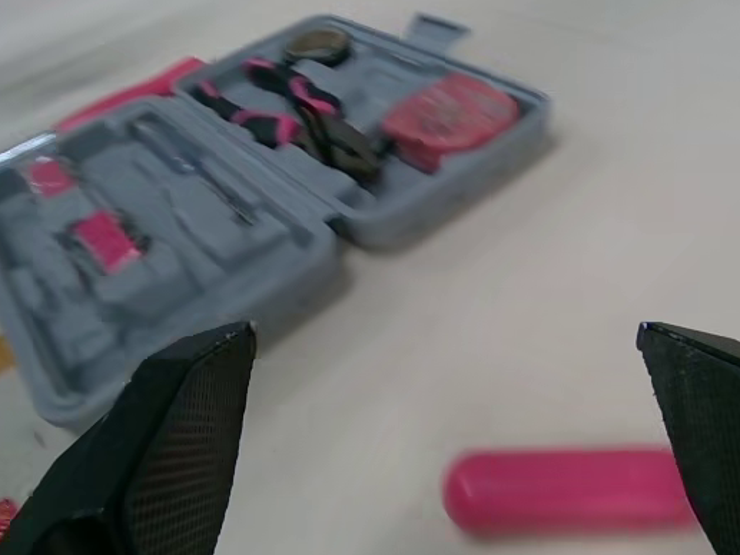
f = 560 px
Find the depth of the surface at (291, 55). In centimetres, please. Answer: 35.0 cm.
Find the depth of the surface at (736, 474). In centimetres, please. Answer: 7.1 cm.
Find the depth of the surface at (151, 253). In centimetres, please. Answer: 23.9 cm.
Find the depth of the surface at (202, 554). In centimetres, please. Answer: 7.4 cm.
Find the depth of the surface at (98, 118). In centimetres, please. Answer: 32.4 cm.
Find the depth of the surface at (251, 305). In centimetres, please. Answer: 20.1 cm.
